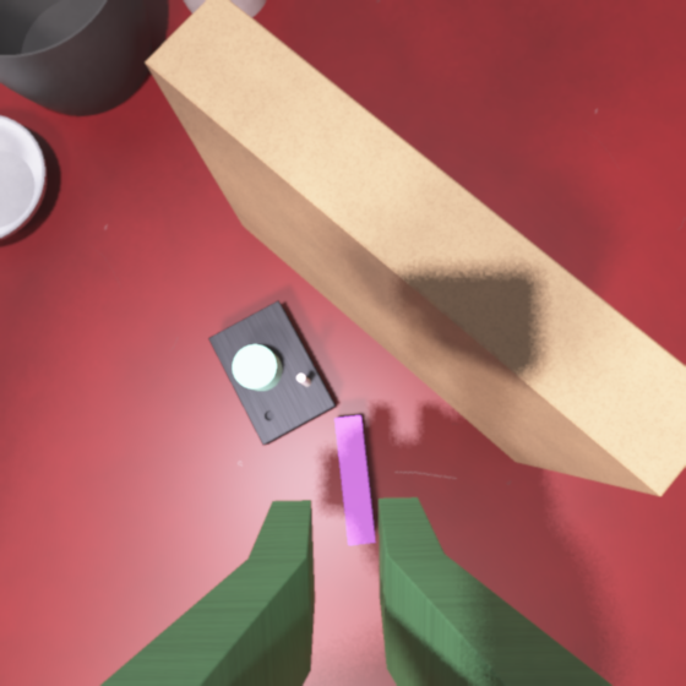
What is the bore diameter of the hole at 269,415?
0.5cm

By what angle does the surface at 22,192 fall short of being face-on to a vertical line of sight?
0 degrees

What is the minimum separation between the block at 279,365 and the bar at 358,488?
0.6cm

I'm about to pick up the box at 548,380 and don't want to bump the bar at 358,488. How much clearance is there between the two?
3.9cm

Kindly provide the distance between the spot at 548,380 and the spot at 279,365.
16.5cm

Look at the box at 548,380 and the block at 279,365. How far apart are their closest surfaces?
2.1cm

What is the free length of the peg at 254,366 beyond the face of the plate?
2.2cm

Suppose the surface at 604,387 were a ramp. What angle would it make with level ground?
0 degrees

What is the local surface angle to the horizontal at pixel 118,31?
87 degrees

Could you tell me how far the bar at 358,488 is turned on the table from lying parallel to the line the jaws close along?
85 degrees

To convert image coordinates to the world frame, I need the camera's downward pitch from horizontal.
82 degrees

